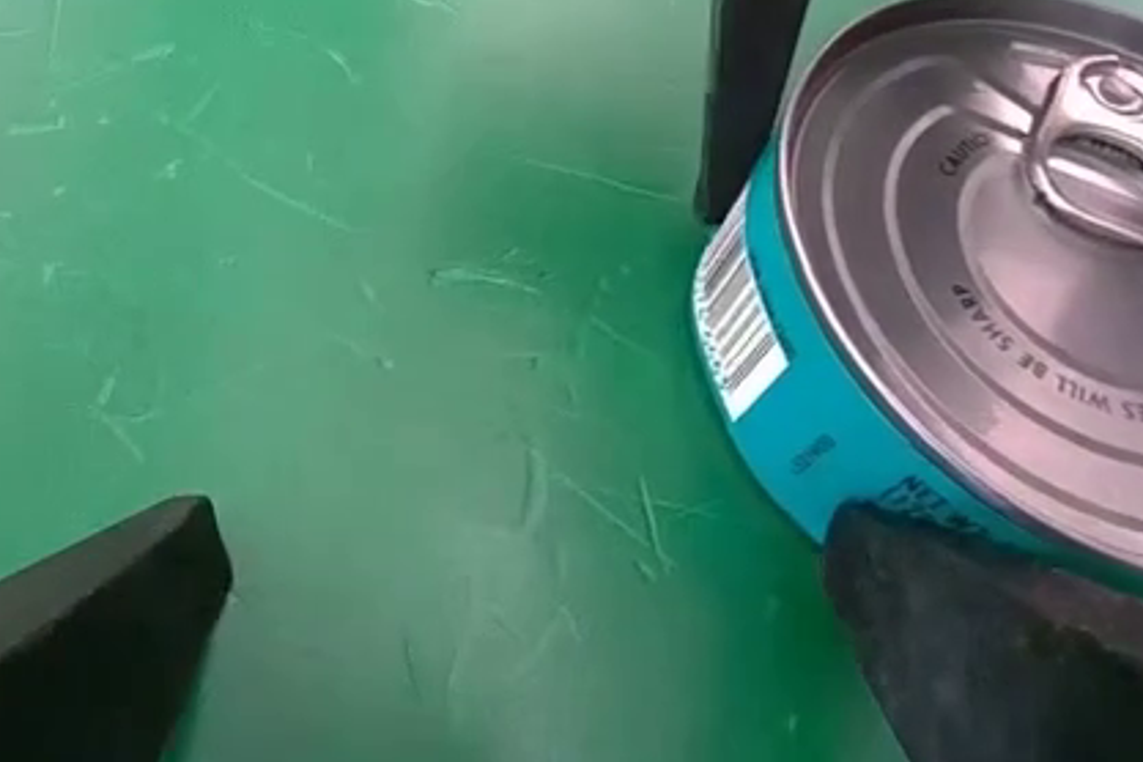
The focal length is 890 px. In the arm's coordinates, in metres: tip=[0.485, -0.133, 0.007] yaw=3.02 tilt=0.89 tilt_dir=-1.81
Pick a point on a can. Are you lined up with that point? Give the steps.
Can: pixel (1040, 259)
Going straight down, the gripper lands at: (517, 549)
Offset right in the image: about 0.052 m
Offset up in the image: about 0.021 m
Image right, in the arm's axes = (cos(yaw), sin(yaw)) = (cos(3.02), sin(3.02)) = (-0.993, 0.121)
Image up, in the arm's axes = (-sin(yaw), cos(yaw)) = (-0.121, -0.993)
Move = offset right * image right + offset up * image up = 0.052 * (-0.993, 0.121) + 0.021 * (-0.121, -0.993) = (-0.054, -0.015) m
Target = tip + move = (0.485, -0.133) + (-0.054, -0.015) = (0.431, -0.148) m
Length of the move = sqrt((-0.054)^2 + (-0.015)^2) = 0.056 m
Lined up (within 0.02 m)? 0.056 >= 0.02, so no
